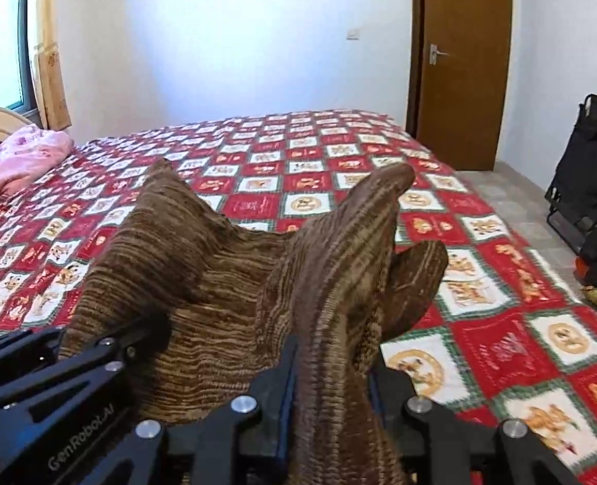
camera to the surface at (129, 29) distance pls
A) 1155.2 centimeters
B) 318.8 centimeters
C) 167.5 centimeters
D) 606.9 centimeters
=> C)
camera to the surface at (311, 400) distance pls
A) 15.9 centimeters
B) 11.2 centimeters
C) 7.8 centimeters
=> C)
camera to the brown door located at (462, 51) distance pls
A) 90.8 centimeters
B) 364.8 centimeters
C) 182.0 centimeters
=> C)
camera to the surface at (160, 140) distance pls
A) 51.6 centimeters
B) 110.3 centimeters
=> B)
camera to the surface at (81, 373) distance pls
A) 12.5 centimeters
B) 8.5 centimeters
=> B)
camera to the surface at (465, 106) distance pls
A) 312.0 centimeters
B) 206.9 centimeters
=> B)
